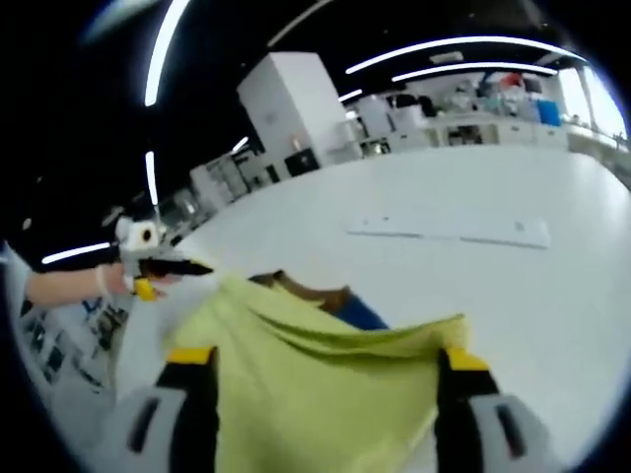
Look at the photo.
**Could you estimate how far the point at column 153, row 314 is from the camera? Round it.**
16 inches

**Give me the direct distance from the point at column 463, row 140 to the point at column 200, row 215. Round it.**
263 inches

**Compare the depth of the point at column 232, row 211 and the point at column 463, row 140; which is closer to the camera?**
the point at column 232, row 211

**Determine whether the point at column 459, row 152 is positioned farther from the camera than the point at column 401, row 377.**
yes

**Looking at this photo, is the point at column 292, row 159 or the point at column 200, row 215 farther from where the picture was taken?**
the point at column 200, row 215

